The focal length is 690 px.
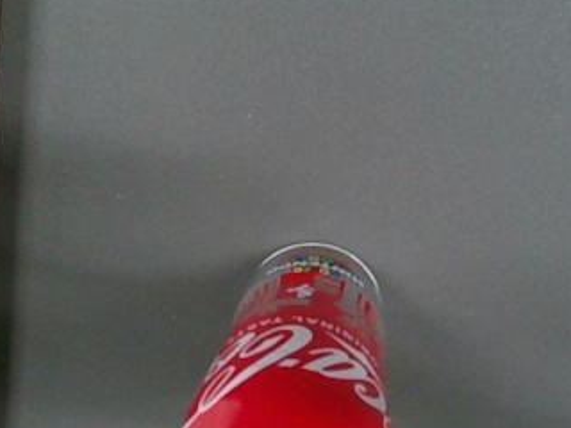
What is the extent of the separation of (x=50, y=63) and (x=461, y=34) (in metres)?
0.146

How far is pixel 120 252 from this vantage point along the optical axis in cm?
26.8

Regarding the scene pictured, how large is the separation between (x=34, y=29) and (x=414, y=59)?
13.5 centimetres

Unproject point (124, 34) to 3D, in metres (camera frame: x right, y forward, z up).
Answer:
(-0.057, 0.251, 0.063)

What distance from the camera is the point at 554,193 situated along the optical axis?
0.813 ft

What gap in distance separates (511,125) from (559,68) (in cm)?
2.5

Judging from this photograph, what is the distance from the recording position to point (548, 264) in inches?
9.98

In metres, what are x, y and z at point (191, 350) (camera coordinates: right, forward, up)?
(-0.038, 0.274, -0.055)

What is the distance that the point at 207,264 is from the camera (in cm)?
26.6

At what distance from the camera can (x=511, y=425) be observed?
0.269 meters

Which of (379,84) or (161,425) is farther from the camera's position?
(161,425)

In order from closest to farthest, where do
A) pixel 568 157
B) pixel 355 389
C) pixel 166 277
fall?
pixel 355 389 < pixel 568 157 < pixel 166 277

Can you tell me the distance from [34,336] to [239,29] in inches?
5.77

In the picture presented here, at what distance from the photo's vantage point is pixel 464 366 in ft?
0.870

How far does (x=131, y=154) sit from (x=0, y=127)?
50mm

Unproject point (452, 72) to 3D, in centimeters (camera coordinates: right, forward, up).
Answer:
(5.8, 24.3, 4.9)

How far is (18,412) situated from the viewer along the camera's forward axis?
288mm

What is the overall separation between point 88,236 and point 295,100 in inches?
3.75

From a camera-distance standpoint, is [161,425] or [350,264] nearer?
[350,264]

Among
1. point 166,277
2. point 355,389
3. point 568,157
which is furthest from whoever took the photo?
point 166,277

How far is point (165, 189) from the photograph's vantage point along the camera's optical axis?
26.1cm

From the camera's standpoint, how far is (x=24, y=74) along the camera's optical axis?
25.7 cm
